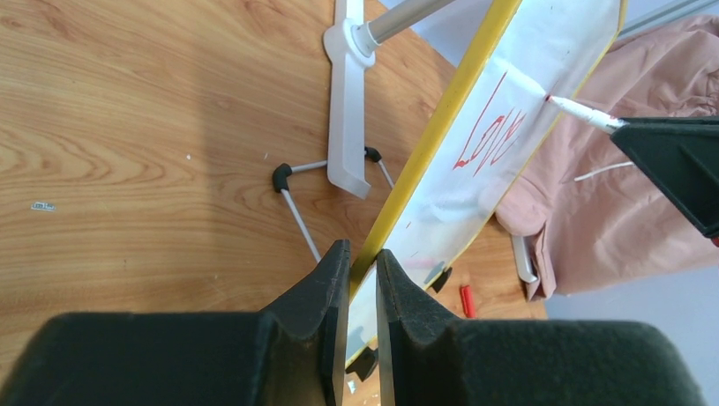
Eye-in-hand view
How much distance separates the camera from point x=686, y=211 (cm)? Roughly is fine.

23 centimetres.

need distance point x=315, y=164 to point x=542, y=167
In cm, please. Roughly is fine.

46 centimetres.

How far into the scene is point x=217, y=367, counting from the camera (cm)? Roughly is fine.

3 centimetres.

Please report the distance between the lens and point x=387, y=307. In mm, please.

86 millimetres.

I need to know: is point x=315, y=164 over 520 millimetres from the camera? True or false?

False.

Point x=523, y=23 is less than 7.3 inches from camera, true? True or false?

True.

